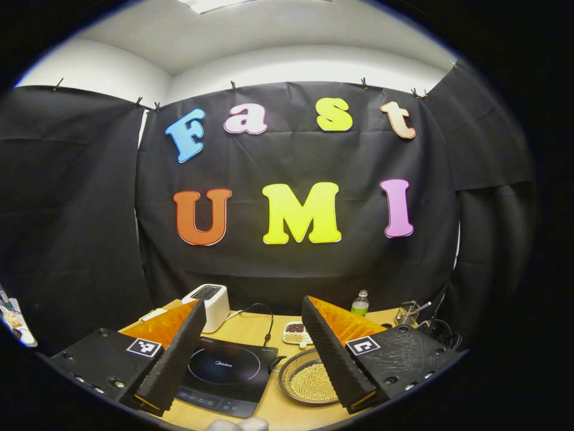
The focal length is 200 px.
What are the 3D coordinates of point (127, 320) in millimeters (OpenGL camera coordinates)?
(-796, -632, -578)

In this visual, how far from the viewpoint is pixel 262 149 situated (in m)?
0.832

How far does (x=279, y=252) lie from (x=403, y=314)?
60.0 cm

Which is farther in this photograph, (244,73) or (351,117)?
(244,73)

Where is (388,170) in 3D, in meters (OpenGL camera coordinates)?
(0.486, 0.236, -0.786)

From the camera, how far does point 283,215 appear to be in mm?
812

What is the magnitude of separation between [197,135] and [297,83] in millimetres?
641

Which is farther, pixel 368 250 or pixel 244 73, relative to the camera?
pixel 244 73

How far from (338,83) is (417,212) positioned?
33.76 inches

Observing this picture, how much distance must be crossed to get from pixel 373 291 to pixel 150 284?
1177 millimetres

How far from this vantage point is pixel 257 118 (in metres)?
0.836

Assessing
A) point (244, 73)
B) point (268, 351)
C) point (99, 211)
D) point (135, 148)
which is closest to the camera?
point (268, 351)

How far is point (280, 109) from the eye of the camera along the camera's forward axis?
82.5cm

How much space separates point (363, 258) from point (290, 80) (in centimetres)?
121.8

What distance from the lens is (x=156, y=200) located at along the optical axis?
0.822 metres

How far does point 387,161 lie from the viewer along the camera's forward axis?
0.789m

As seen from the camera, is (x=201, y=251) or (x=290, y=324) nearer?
(x=290, y=324)

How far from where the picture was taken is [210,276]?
79.3 cm

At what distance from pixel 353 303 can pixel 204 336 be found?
529mm

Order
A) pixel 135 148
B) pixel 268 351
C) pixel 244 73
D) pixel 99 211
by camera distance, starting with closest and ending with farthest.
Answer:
1. pixel 268 351
2. pixel 99 211
3. pixel 135 148
4. pixel 244 73

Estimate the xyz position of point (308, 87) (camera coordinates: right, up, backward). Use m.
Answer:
(0.153, 0.773, -0.810)

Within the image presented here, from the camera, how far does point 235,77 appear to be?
107.1 centimetres

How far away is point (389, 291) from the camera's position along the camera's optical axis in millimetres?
757
